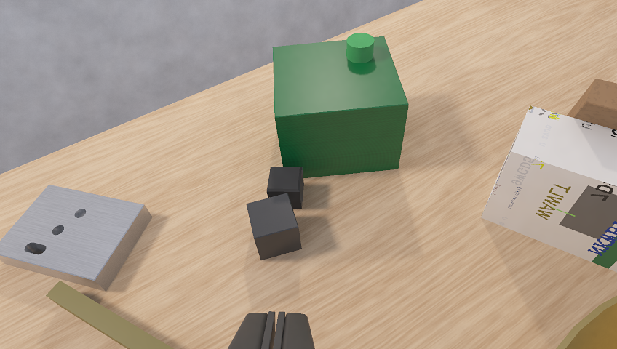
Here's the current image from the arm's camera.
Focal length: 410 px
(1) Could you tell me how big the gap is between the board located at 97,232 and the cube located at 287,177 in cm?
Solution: 8.2 centimetres
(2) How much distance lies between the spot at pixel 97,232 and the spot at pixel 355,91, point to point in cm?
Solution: 18.7 centimetres
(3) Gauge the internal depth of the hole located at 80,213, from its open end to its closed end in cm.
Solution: 0.3 centimetres
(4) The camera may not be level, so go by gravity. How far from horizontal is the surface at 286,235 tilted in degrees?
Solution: 90 degrees
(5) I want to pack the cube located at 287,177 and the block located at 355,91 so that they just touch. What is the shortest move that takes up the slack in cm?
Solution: 0.5 centimetres
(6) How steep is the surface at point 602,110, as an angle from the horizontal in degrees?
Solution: 60 degrees
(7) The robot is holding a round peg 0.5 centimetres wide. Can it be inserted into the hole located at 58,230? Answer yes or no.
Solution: Yes
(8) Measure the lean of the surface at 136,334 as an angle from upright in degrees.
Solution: 90 degrees
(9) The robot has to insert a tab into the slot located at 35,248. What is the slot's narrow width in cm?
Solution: 0.7 centimetres
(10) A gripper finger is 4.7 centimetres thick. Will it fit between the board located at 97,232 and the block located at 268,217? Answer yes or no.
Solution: Yes
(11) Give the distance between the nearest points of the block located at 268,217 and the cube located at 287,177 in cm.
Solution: 0.5 centimetres
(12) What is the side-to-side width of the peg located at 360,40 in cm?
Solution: 1.9 centimetres
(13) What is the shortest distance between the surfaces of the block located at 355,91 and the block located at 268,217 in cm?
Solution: 3.2 centimetres
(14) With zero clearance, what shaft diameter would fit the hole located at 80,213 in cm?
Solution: 0.7 centimetres
